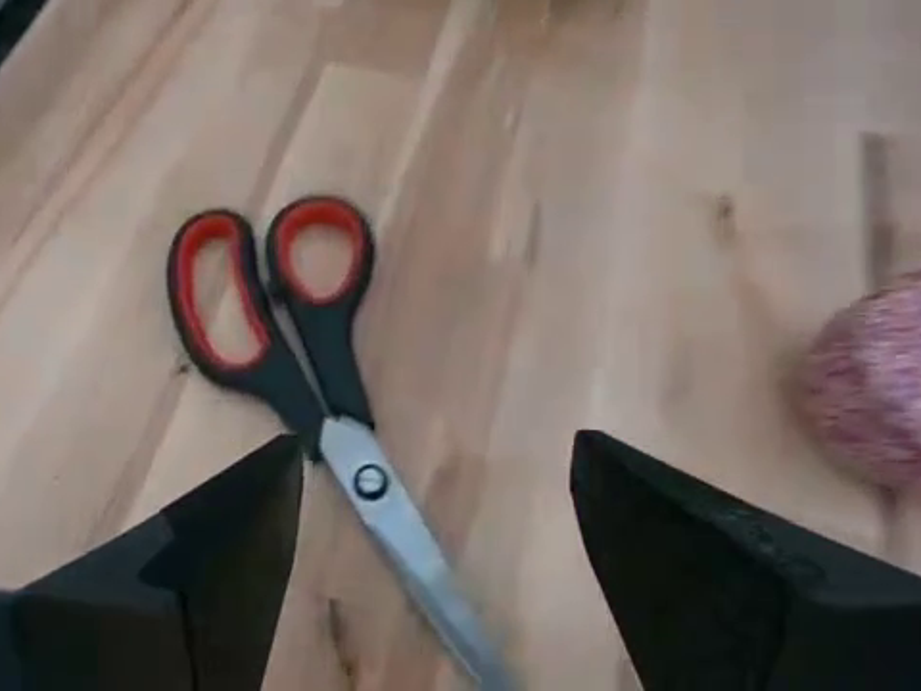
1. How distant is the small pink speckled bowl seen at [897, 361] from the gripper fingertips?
142 mm
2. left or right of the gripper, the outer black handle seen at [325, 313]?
left
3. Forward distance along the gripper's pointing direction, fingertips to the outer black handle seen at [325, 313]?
107 mm
